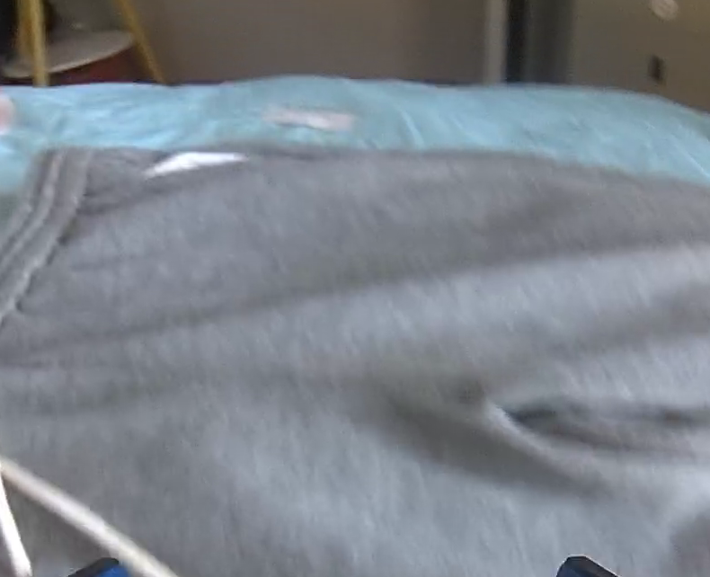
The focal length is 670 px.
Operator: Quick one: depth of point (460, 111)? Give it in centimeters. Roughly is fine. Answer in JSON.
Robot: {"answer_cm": 56}
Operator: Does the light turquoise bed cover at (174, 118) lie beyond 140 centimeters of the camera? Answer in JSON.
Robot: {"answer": false}
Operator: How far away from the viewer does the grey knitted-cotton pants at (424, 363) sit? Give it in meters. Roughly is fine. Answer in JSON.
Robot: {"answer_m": 0.29}
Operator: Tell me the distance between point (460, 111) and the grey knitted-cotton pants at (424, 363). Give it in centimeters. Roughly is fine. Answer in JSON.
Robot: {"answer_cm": 34}
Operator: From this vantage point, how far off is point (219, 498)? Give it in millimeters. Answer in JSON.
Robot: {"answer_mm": 244}
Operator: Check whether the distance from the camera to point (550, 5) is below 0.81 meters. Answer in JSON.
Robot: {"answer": false}
